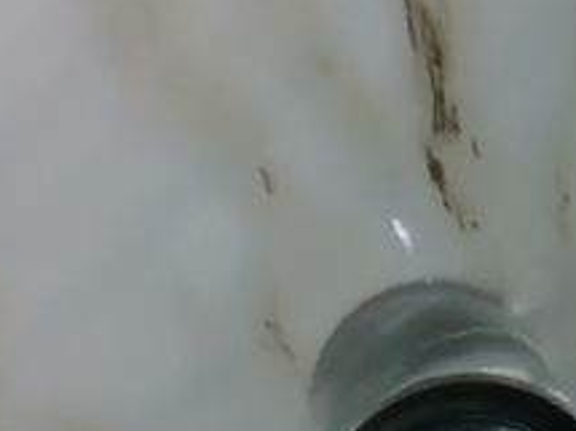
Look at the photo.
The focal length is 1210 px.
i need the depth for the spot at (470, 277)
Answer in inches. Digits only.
13.5

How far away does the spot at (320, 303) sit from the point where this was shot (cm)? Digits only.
33.9

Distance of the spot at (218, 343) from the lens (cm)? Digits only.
33.9

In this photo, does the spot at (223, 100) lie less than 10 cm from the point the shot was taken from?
No.

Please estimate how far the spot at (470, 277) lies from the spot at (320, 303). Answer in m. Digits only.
0.043

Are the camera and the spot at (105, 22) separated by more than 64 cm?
No.

